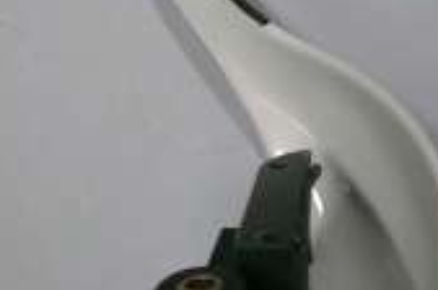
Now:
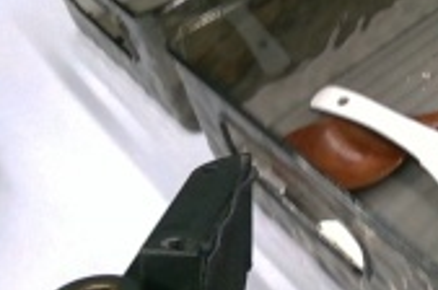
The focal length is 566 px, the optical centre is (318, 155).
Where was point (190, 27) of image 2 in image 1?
out of view
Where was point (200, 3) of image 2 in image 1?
out of view
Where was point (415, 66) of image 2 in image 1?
out of view
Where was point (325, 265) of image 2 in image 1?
out of view
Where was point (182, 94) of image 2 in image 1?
out of view
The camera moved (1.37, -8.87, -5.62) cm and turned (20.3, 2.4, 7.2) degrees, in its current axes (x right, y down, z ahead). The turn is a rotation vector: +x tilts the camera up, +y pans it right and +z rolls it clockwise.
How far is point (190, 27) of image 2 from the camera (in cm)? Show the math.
Match in image 1: out of view, so can't triangulate
Depth ~ 25.2 cm
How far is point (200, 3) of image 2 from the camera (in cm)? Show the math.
Match in image 1: out of view, so can't triangulate
Depth ~ 25.0 cm
